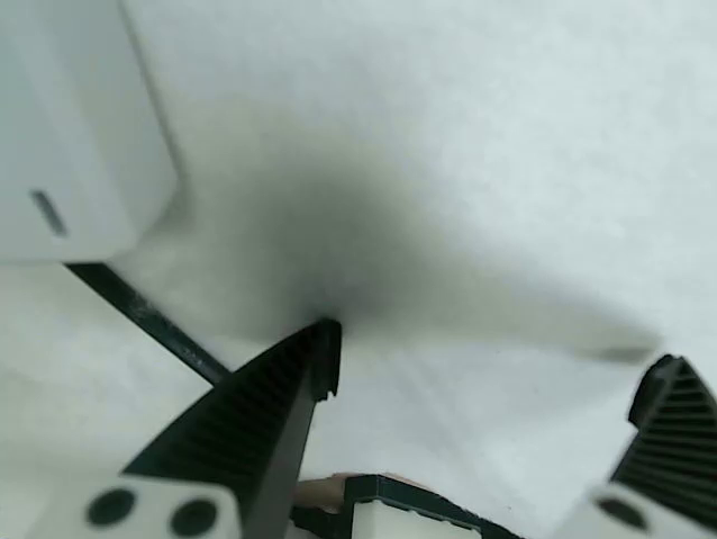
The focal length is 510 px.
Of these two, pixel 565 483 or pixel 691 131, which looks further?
pixel 565 483

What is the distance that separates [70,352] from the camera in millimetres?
134

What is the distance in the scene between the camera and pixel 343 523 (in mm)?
184

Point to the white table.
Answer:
[471,125]

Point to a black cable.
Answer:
(146, 315)

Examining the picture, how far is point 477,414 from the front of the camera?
0.148 metres

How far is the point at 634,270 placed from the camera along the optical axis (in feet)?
0.349

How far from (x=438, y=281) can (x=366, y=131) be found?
39 mm

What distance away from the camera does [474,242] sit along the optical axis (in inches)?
4.20

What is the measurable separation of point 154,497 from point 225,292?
5.9cm

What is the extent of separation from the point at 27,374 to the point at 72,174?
8.2cm

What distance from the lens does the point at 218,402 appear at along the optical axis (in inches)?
3.76

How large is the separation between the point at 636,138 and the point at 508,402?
8.1cm

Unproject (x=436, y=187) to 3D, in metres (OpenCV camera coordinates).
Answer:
(0.015, -0.016, 0.099)

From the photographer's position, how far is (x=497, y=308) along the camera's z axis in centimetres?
11.8

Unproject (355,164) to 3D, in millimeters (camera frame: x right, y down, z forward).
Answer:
(-1, -20, 98)

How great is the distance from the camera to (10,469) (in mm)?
198

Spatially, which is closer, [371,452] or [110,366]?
[110,366]

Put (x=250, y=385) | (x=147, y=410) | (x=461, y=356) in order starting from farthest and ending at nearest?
(x=147, y=410)
(x=461, y=356)
(x=250, y=385)

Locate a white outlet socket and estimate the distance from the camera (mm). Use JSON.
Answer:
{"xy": [79, 134], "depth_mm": 84}
